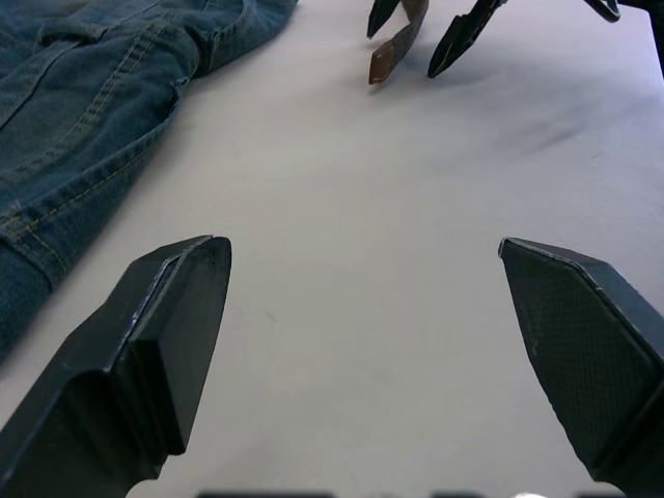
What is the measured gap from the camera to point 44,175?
0.215 metres

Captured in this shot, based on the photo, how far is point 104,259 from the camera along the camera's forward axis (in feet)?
0.607

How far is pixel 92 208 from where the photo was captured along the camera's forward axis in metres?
0.204

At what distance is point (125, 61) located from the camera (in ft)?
0.937

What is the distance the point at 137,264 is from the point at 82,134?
0.217 m

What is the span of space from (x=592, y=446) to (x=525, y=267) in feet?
0.120

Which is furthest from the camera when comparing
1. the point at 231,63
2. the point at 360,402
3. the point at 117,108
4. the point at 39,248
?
the point at 231,63

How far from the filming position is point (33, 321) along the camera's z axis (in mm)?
165

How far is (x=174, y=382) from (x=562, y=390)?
0.068m

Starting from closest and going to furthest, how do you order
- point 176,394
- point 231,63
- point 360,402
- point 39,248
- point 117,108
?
point 176,394 → point 360,402 → point 39,248 → point 117,108 → point 231,63

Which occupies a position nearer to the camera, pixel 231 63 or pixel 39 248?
pixel 39 248

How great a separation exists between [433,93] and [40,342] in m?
0.288

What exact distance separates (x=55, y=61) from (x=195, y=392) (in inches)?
12.34

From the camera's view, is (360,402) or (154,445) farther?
(360,402)

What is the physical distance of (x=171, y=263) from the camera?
0.236 feet

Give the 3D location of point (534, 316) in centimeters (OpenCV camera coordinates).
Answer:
(4.3, 1.5, 8.4)

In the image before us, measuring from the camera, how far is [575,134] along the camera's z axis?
0.944 feet

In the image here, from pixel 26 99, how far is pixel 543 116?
1.173 ft

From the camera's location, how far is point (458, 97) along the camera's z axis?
0.308 metres

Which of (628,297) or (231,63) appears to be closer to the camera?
(628,297)

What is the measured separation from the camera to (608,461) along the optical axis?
63mm

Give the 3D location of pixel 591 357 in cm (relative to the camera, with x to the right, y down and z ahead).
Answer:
(4.4, 1.8, 6.6)

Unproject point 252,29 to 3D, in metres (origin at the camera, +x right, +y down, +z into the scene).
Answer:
(-0.066, -0.190, 0.354)
